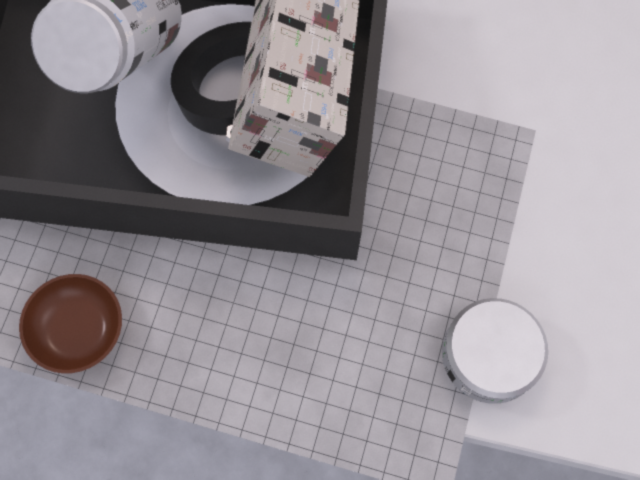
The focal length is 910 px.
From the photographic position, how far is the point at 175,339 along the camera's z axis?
0.783 metres

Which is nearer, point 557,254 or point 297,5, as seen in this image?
point 297,5

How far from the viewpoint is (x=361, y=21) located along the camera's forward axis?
2.913 feet

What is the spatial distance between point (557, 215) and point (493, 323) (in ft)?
0.449

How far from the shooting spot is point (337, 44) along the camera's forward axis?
0.741 metres

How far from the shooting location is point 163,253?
0.809 m

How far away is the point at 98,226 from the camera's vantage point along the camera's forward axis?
806 millimetres

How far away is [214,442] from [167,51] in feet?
2.794

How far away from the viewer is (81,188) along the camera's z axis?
0.747 meters

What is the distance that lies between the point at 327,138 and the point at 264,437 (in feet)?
0.835

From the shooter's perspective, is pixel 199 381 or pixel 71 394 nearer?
pixel 199 381

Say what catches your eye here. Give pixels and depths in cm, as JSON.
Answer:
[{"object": "jar", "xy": [101, 39], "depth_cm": 68.9}, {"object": "bowl", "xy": [70, 323], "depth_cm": 78.2}]

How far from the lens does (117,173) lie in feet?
2.724

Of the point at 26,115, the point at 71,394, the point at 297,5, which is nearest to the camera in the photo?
the point at 297,5

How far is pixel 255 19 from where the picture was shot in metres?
0.791

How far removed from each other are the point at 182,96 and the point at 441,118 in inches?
9.57

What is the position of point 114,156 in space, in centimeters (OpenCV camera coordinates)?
(-18.9, -7.7, 83.6)

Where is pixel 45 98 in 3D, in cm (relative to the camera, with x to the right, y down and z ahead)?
(-25.9, -13.3, 85.4)
